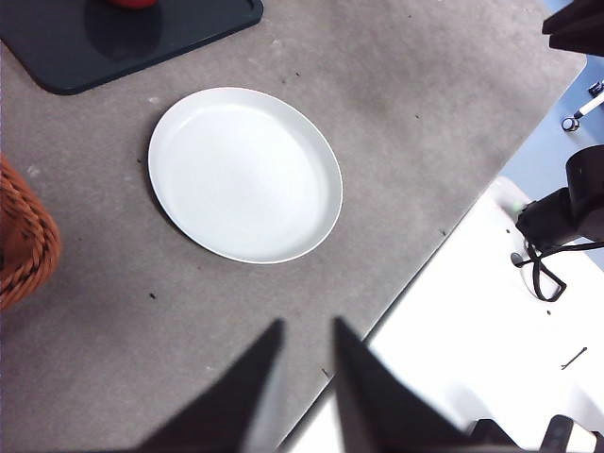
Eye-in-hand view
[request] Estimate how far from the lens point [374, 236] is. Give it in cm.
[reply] Somewhere near 45.2 cm.
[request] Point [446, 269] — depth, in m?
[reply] The depth is 0.473 m.
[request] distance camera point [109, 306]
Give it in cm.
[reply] Close to 32.5 cm.
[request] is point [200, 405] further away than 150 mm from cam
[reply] Nope.
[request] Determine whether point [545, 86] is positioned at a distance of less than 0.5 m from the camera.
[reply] Nope.
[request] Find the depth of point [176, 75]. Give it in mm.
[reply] I'd say 431 mm.
